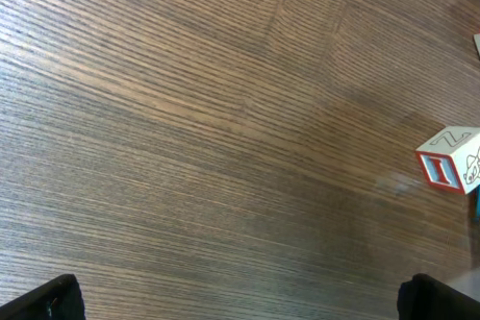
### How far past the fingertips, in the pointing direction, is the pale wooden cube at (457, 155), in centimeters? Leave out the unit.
11.1

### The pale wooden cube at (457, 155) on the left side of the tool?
No

